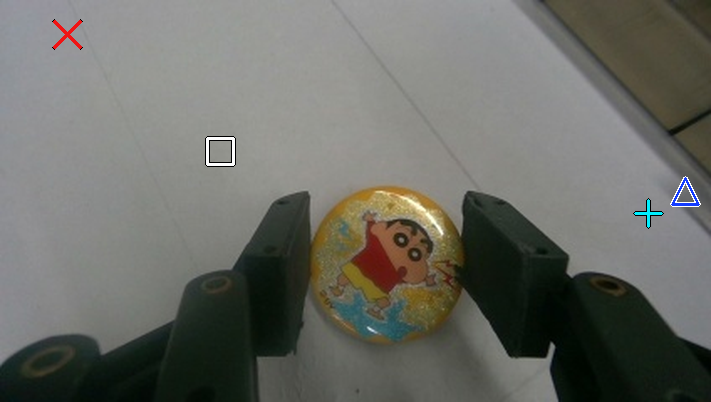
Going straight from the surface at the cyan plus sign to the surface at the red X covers 22 cm.
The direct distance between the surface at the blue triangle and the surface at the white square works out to 16 cm.
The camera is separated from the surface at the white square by 13 cm.
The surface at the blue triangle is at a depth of 12 cm.
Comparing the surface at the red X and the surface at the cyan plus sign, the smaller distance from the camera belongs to the surface at the cyan plus sign.
